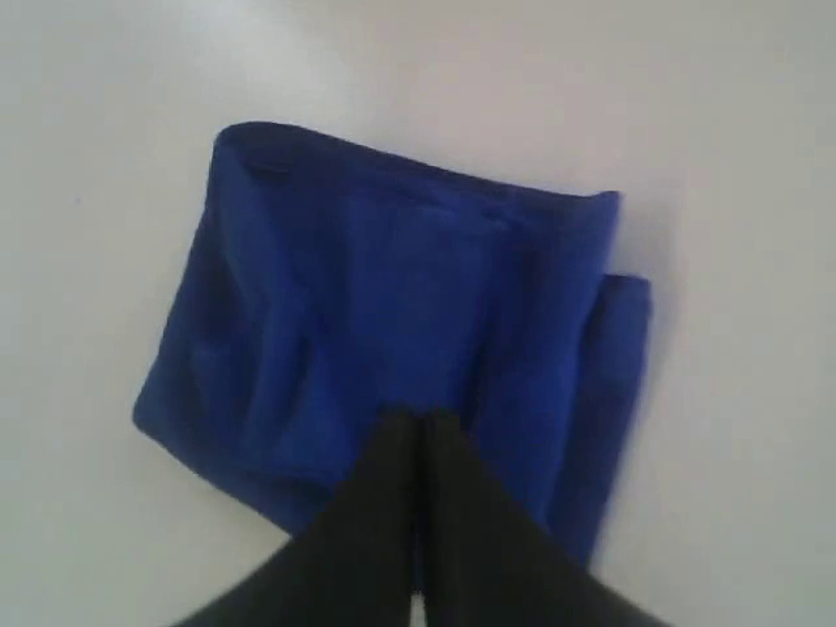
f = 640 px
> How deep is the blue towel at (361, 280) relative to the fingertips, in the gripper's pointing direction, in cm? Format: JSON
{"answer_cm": 16.2}
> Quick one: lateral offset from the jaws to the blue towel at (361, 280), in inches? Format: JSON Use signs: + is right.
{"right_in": -0.9}
